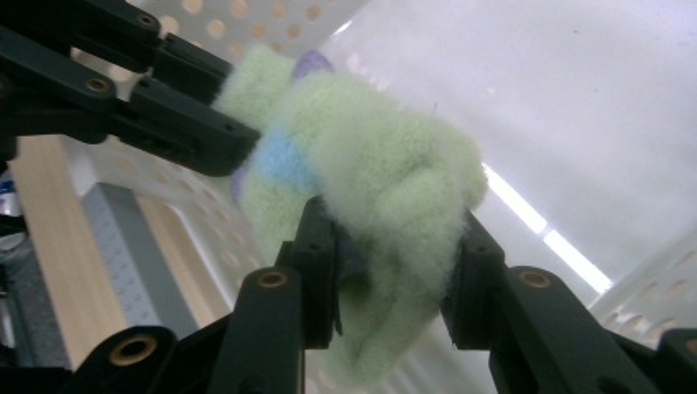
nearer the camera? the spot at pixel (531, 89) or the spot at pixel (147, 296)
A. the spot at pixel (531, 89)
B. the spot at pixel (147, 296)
B

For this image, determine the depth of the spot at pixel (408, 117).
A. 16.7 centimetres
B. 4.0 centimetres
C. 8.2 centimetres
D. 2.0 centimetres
C

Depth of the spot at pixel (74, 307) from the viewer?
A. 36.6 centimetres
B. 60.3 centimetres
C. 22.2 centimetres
C

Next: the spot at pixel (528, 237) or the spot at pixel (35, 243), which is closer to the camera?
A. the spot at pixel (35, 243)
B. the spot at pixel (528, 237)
B

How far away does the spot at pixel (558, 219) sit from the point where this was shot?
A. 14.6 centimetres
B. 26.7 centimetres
A

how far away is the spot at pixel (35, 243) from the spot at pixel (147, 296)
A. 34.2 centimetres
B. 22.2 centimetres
B

